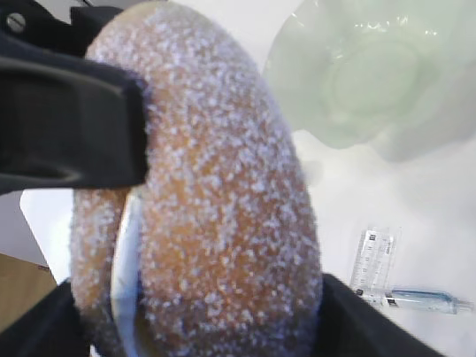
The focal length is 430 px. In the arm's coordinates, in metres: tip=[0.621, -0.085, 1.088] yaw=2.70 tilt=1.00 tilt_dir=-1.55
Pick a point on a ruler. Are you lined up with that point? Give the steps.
Ruler: pixel (376, 250)
Going straight down, the gripper lands at: (195, 286)
Error right in the image ≈ -0.009 m (measured in the arm's xy plane; from this camera angle, the point appears right of the landing spot)
Error up in the image ≈ 0.091 m
Image right, in the arm's axes = (cos(yaw), sin(yaw)) = (cos(2.70), sin(2.70)) = (-0.904, 0.427)
Image up, in the arm's axes = (-sin(yaw), cos(yaw)) = (-0.427, -0.904)
Move = error right × image right + error up × image up = -0.009 × (-0.904, 0.427) + 0.091 × (-0.427, -0.904) = (-0.031, -0.086) m
Goal = tip + move = (0.621, -0.085) + (-0.031, -0.086) = (0.590, -0.171) m
Length of the move = √((-0.031)² + (-0.086)²) = 0.091 m
Lined up (within 0.02 m)? 0.091 ≥ 0.02, so no
